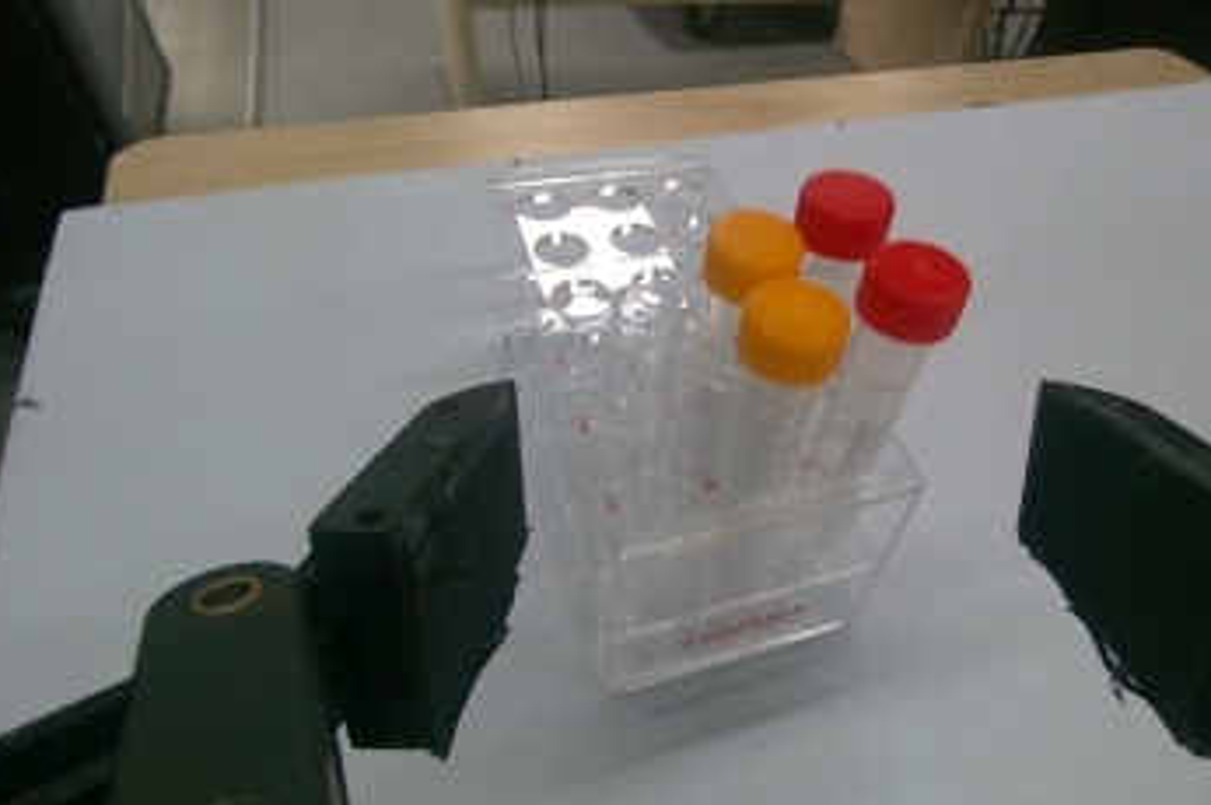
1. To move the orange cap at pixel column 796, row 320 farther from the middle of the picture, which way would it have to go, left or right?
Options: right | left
right
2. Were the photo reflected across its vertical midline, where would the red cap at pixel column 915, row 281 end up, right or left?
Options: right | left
left
